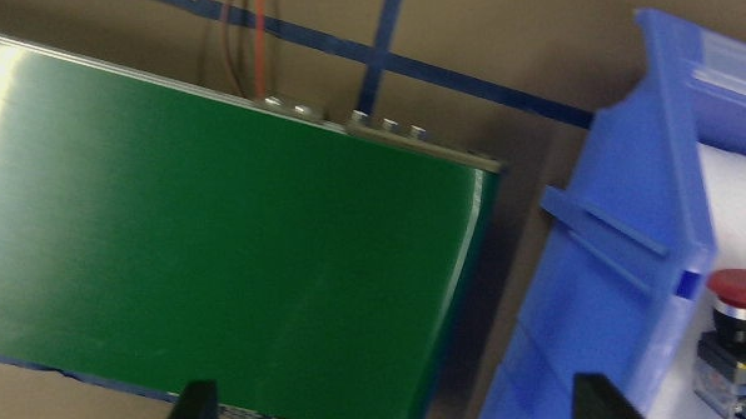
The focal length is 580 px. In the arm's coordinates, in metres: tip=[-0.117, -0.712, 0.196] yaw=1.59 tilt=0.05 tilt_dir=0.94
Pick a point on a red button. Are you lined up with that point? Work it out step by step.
Red button: pixel (727, 284)
Going straight down, the gripper lands at: (361, 261)
Offset right in the image ≈ 0.201 m
Offset up in the image ≈ -0.027 m
Image right, in the arm's axes = (cos(yaw), sin(yaw)) = (cos(1.59), sin(1.59)) = (-0.019, 1.000)
Image up, in the arm's axes = (-sin(yaw), cos(yaw)) = (-1.000, -0.019)
Move = offset right × image right + offset up × image up = 0.201 × (-0.019, 1.000) + (-0.027) × (-1.000, -0.019) = (0.023, 0.202) m
Target = tip + move = (-0.117, -0.712) + (0.023, 0.202) = (-0.094, -0.510) m
Distance to move = √(0.023² + 0.202²) = 0.203 m
Lined up (within 0.02 m)? 0.203 ≥ 0.02, so no
